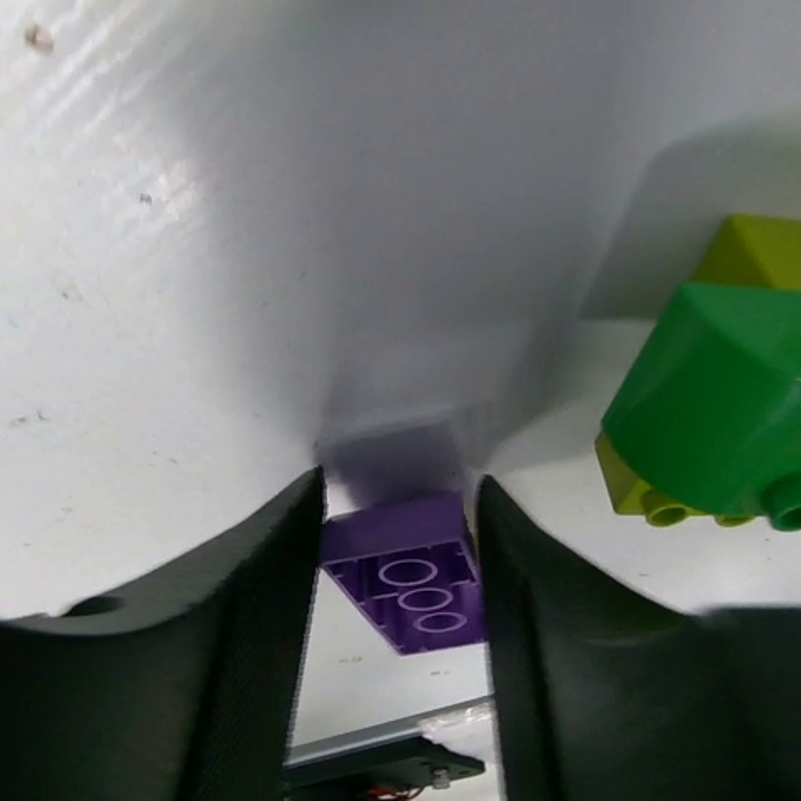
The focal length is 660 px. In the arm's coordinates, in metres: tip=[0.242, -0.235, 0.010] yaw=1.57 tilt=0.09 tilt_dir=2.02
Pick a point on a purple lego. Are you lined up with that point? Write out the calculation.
Purple lego: at (401, 558)
Where the gripper would land: (397, 482)
Error right in the picture ≈ 0.000 m
Error up in the picture ≈ -0.008 m
Picture right, in the arm's axes = (cos(yaw), sin(yaw)) = (cos(1.57), sin(1.57)) = (0.001, 1.000)
Picture up, in the arm's axes = (-sin(yaw), cos(yaw)) = (-1.000, 0.001)
Move = error right × picture right + error up × picture up = 0.000 × (0.001, 1.000) + (-0.008) × (-1.000, 0.001) = (0.008, 0.000) m
Target = tip + move = (0.242, -0.235) + (0.008, 0.000) = (0.250, -0.235) m
Distance to move = √(0.008² + 0.000²) = 0.008 m
Lined up (within 0.02 m)? 0.008 < 0.02, so yes
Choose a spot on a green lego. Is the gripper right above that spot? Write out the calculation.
Green lego: at (790, 408)
Where the gripper would land: (397, 482)
Error right in the picture ≈ 0.052 m
Error up in the picture ≈ 0.060 m
Picture right, in the arm's axes = (cos(yaw), sin(yaw)) = (cos(1.57), sin(1.57)) = (0.001, 1.000)
Picture up, in the arm's axes = (-sin(yaw), cos(yaw)) = (-1.000, 0.001)
Move = error right × picture right + error up × picture up = 0.052 × (0.001, 1.000) + 0.060 × (-1.000, 0.001) = (-0.060, 0.052) m
Target = tip + move = (0.242, -0.235) + (-0.060, 0.052) = (0.182, -0.183) m
Distance to move = √((-0.060)² + 0.052²) = 0.079 m
Lined up (within 0.02 m)? 0.079 ≥ 0.02, so no
